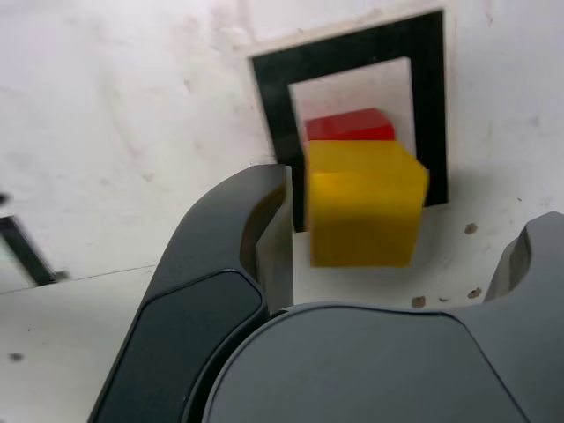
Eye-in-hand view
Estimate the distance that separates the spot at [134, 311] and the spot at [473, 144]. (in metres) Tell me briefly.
I'd say 0.247 m.
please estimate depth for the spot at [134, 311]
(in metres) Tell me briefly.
Roughly 0.251 m from the viewpoint.
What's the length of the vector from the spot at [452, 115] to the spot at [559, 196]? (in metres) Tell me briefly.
roughly 0.086 m
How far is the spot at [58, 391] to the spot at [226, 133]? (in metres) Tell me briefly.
0.280 m or so.
